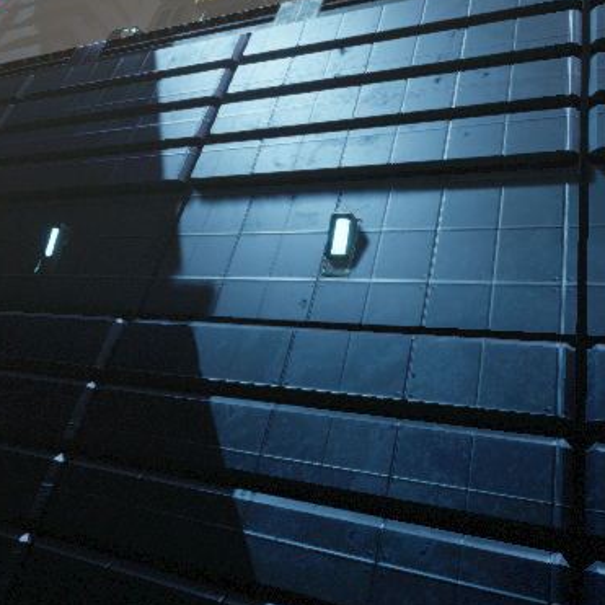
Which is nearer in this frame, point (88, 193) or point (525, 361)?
point (525, 361)

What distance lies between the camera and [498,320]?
216 inches

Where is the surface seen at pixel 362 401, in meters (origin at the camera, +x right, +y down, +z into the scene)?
(0.68, 1.06, 5.64)

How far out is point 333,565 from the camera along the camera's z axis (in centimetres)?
502

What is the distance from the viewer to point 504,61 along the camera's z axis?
22.7 feet

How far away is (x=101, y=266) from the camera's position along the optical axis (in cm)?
889

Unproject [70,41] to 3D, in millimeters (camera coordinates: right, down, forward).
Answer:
(-18938, -21855, 45373)

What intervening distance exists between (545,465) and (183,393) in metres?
4.29

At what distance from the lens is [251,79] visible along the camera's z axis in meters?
9.15

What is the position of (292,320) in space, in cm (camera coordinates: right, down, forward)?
(-9, 21, 674)

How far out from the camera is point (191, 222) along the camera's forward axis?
8.44m

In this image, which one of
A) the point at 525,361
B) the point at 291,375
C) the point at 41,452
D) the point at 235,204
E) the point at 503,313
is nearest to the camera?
the point at 525,361

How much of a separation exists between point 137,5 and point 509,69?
53029 millimetres

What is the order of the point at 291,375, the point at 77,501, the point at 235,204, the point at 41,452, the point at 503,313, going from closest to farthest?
the point at 503,313 → the point at 291,375 → the point at 77,501 → the point at 41,452 → the point at 235,204

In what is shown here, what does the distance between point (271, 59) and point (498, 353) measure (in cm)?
698

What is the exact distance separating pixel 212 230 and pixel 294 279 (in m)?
1.85

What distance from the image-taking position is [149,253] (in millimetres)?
8535

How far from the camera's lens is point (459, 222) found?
625 cm

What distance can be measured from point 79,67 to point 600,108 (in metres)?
11.0

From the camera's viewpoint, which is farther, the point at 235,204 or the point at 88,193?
the point at 88,193

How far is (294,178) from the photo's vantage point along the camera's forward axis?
769 cm

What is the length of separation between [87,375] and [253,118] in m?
4.66

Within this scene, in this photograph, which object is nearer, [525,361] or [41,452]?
[525,361]
